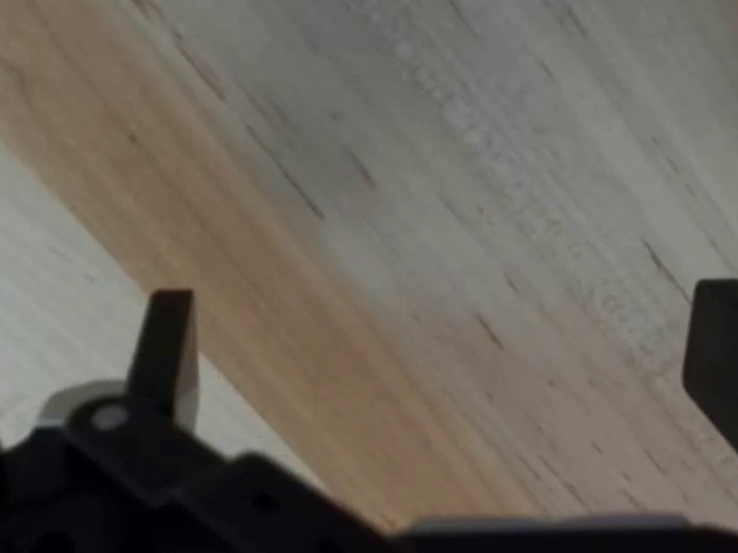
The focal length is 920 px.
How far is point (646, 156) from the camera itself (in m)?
0.192

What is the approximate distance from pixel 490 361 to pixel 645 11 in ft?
0.251

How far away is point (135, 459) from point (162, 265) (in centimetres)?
8.2

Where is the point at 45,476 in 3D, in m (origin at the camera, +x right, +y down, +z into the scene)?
(-0.039, 0.025, 0.110)

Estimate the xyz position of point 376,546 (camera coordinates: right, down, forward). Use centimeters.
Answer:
(0.0, 2.5, 8.8)

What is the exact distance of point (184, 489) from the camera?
9.4 cm

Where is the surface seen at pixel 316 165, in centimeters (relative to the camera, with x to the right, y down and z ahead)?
(-1.1, -2.2, 18.1)

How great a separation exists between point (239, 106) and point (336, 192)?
0.026 m

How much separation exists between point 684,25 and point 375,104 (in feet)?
0.204

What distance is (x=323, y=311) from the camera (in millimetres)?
191

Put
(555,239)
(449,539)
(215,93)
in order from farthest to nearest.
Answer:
(555,239), (215,93), (449,539)

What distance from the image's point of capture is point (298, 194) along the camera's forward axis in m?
0.183

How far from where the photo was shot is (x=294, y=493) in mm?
94

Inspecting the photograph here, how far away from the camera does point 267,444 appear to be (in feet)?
0.651

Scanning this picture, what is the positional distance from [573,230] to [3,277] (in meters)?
0.116

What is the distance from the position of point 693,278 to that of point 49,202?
0.438 ft

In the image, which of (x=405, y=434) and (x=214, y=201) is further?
(x=405, y=434)

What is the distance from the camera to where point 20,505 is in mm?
108

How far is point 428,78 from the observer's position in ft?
0.590

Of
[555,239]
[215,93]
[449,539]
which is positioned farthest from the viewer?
[555,239]

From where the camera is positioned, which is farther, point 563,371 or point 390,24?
point 563,371

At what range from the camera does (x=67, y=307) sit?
18.1 cm
